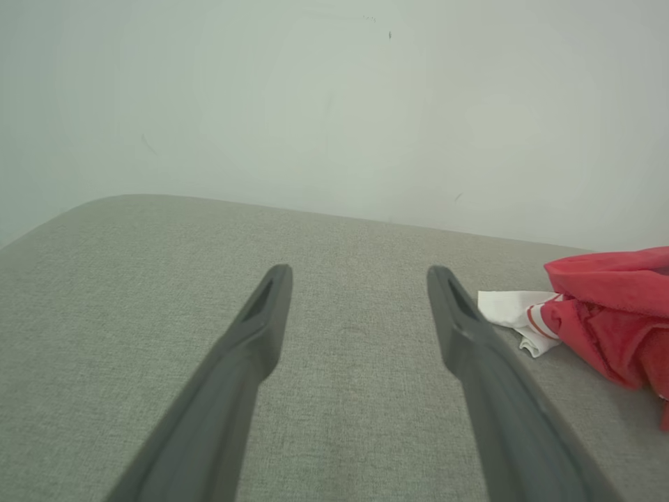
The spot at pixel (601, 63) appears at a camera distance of 53cm.
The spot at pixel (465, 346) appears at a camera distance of 8cm.
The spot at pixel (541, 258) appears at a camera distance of 43cm.
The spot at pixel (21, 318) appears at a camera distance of 25cm.
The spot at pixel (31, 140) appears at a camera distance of 62cm.
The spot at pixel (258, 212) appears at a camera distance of 45cm.
